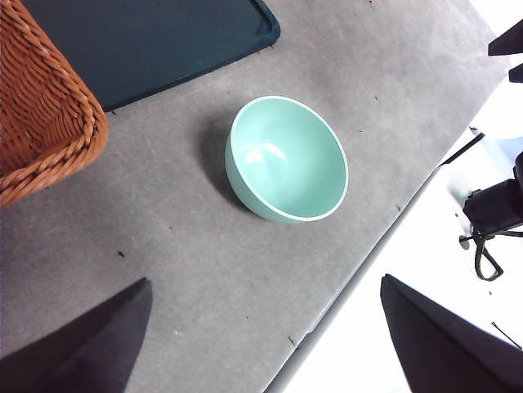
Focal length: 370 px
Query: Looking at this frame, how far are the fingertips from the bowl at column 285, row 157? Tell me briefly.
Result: Something like 10.7 in.
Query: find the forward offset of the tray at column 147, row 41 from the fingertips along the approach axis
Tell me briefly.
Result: 11.1 in ahead.
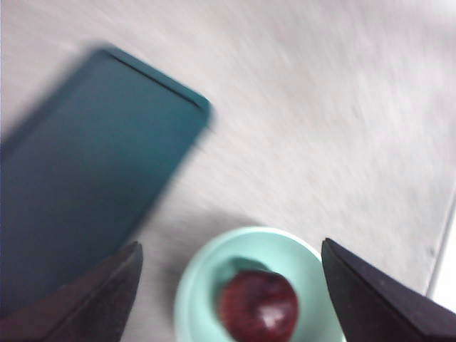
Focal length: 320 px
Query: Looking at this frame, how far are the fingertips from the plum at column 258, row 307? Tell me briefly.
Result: Something like 5.0 in.
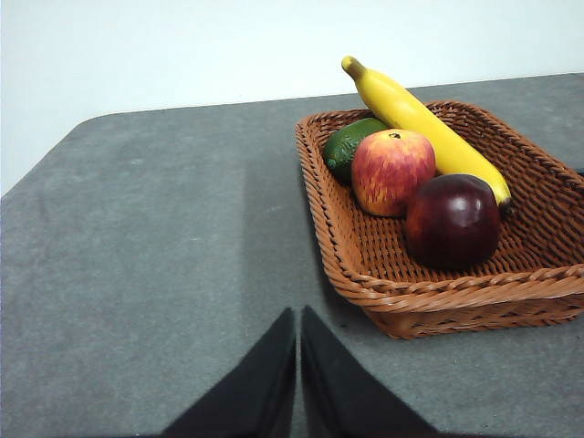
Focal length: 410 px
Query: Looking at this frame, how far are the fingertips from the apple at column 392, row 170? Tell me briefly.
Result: Something like 8.8 in.
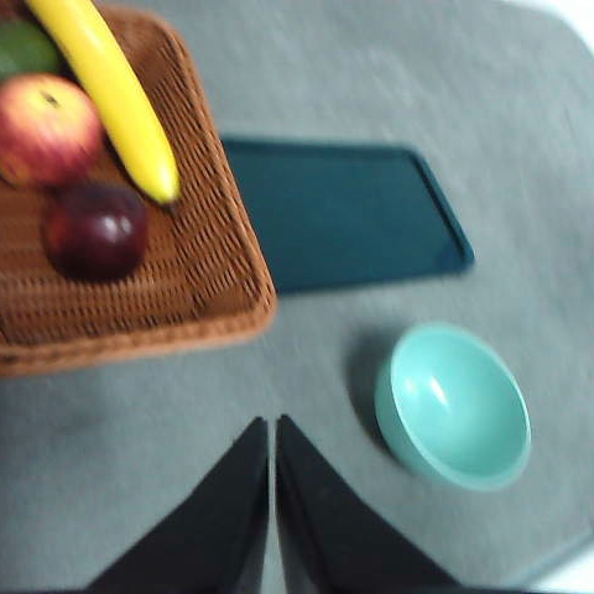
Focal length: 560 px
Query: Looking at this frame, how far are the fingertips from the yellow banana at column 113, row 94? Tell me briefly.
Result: Something like 13.7 in.
